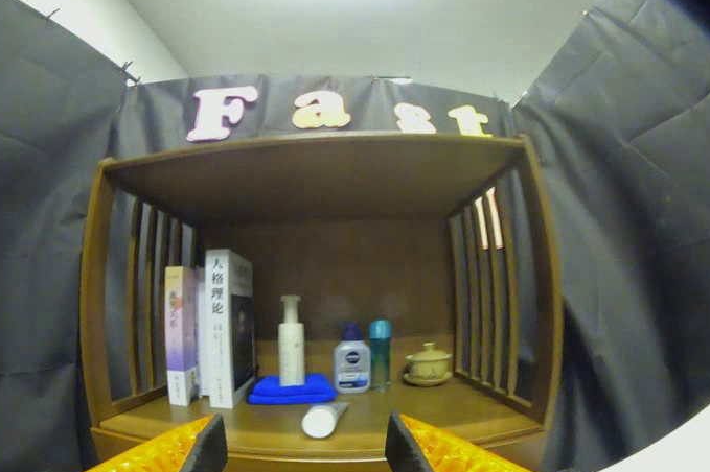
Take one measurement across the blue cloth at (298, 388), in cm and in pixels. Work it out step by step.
Actual size ≈ 12.7 cm
Edge pixels: (251, 391), (333, 386)
Apparent size = √((333 - 251)² + (391 - 386)²) = 82 px
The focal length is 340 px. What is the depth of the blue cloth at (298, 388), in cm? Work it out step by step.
Depth = focal length × actual size / apparent size = 340 × 12.7 / 82 = 52.7 cm
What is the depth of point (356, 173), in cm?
44.4
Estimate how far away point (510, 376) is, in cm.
39.3
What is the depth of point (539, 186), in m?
0.326
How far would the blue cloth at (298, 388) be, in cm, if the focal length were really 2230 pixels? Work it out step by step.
Depth = focal length × actual size / apparent size = 2230 × 12.7 / 82 = 345.4 cm
